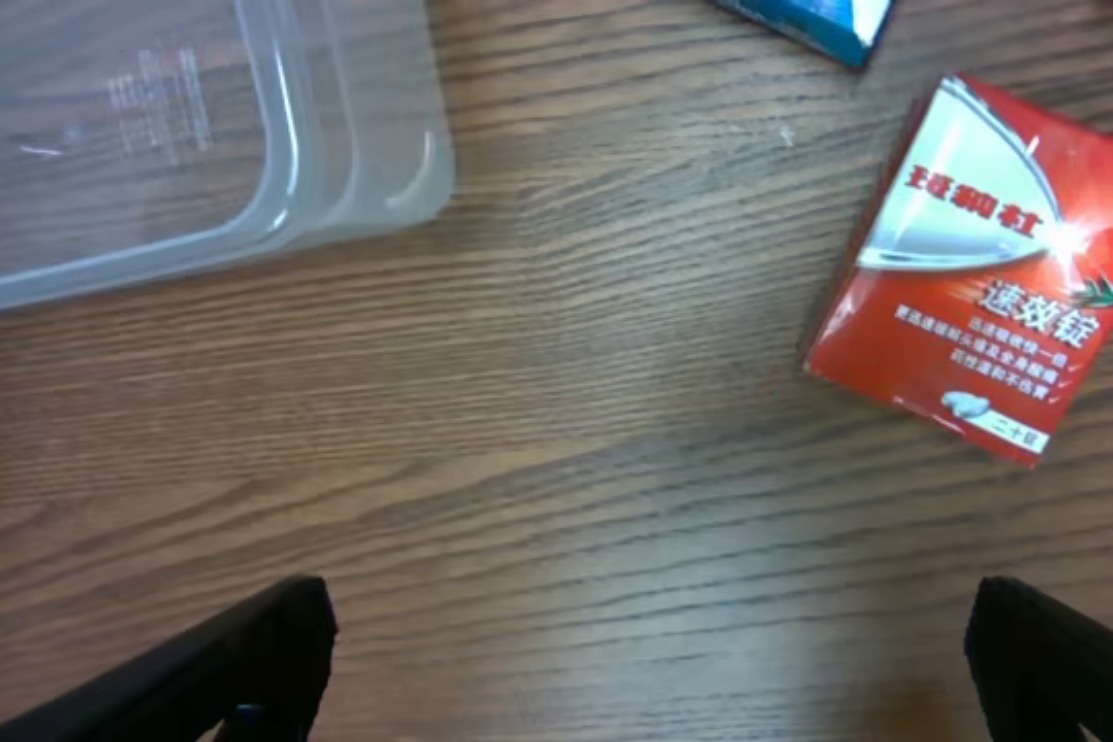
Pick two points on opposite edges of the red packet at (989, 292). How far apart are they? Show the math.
Actual size ~ 8.4 cm
Endpoints: (934, 418), (1065, 120)
Size in the image = sqrt((1065 - 934)**2 + (418 - 120)**2) = 326 px
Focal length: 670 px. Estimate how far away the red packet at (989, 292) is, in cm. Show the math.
Distance from the camera = focal length * actual size / size in the image = 670 * 8.4 / 326 = 17.3 cm
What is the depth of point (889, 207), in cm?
18.0
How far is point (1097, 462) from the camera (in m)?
0.211
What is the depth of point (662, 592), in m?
0.247
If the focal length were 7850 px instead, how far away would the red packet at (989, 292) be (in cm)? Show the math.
Distance from the camera = focal length * actual size / size in the image = 7850 * 8.4 / 326 = 202.3 cm
